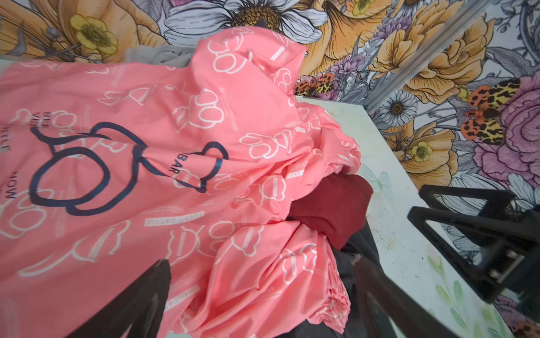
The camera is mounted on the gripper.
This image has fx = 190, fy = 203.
In the image from the wrist camera, what shift lines the gripper up on the grey cloth seen at (166,55), in millimeters? Answer in JSON. Positive means left and down.
Answer:
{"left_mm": 163, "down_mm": -96}
Please say distance from gripper finger tip until the pink garment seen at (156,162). (in millimeters) Answer in JSON.
Answer:
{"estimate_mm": 135}
How far ahead along the tool axis is the grey cloth seen at (166,55) from the TCP, in millimeters? Answer in JSON.
Answer:
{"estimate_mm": 310}
